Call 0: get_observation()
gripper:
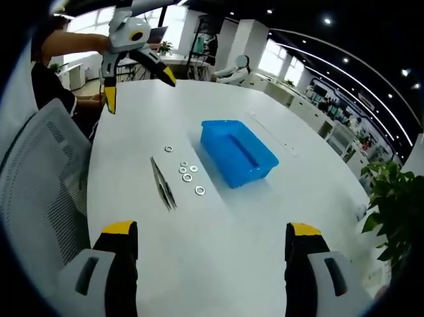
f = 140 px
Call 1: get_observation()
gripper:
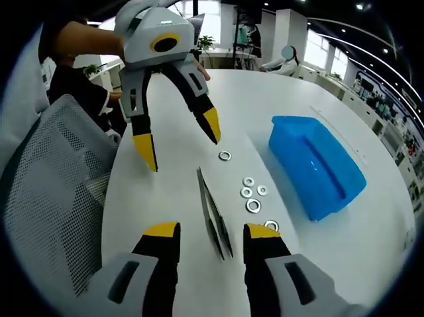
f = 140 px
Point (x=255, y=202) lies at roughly 16.1 cm from the camera.
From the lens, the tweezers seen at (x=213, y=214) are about 15.1 cm away.
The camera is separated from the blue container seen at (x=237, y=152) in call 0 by 35.2 cm.
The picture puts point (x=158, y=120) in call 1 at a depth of 27.8 cm.
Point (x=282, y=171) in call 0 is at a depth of 35.2 cm.
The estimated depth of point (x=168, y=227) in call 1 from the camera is 9.1 cm.
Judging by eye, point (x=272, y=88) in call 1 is 46.4 cm from the camera.
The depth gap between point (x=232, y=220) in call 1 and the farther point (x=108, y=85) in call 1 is 209.3 cm.
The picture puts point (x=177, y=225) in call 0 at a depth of 19.0 cm.
